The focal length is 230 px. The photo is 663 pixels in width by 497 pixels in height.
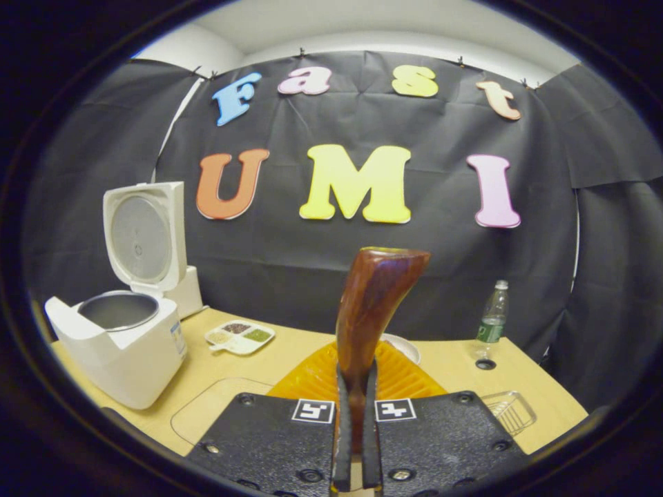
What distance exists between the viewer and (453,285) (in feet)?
2.041

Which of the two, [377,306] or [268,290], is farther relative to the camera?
[268,290]

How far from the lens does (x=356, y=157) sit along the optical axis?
0.704 meters

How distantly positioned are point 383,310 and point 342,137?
0.793 meters

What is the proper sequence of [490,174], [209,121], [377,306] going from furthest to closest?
[209,121], [490,174], [377,306]

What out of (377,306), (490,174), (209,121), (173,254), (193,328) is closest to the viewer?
(377,306)

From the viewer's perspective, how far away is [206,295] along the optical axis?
2.402 feet

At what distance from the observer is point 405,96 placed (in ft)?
2.163

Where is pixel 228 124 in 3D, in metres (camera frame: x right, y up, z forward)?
(-0.449, 0.589, 0.718)

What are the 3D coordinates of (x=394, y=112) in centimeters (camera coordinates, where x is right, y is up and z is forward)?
(22.7, 60.0, 67.3)

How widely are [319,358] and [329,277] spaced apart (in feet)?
1.951

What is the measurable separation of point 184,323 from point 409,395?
68.5cm

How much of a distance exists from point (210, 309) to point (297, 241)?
0.416m

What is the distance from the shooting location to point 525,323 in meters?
0.546

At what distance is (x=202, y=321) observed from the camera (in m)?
0.561

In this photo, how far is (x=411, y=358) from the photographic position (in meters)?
0.435

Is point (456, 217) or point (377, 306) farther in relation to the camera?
point (456, 217)

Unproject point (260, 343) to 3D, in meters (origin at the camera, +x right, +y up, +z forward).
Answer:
(-0.179, -0.261, 0.478)

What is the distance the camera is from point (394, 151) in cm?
67.7

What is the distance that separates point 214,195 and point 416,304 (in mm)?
838

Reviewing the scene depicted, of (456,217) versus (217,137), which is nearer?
(456,217)

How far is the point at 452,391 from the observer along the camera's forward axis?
0.300m

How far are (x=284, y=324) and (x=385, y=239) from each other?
484mm
